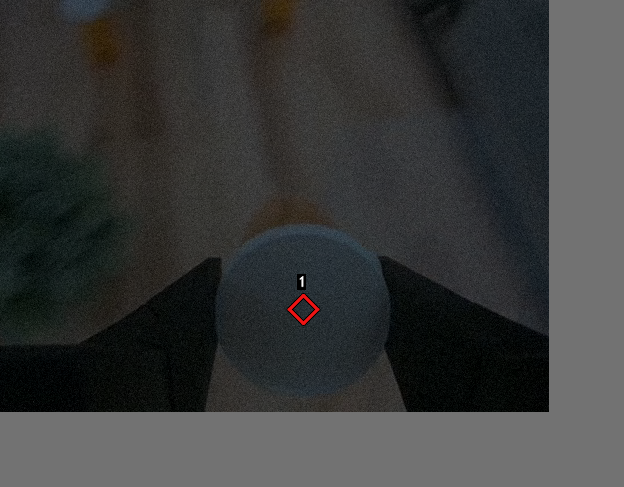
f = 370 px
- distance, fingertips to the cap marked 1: 1.7 centimetres
